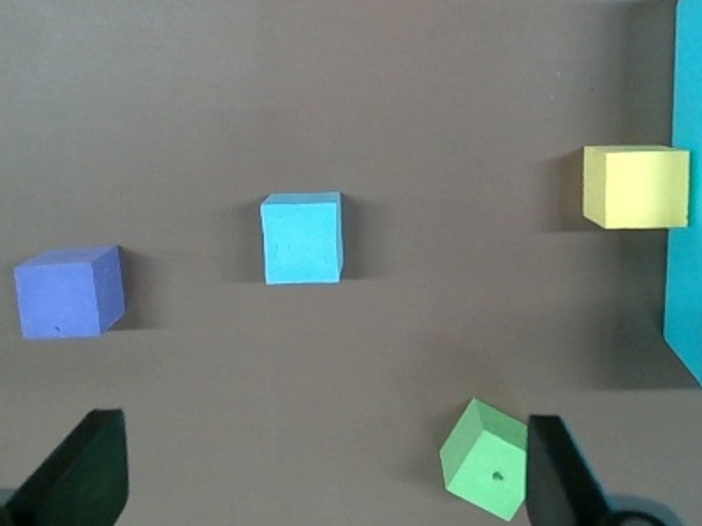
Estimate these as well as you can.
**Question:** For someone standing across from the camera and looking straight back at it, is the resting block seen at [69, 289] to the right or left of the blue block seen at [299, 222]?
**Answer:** right

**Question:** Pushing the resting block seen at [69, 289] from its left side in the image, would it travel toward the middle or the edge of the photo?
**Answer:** the middle

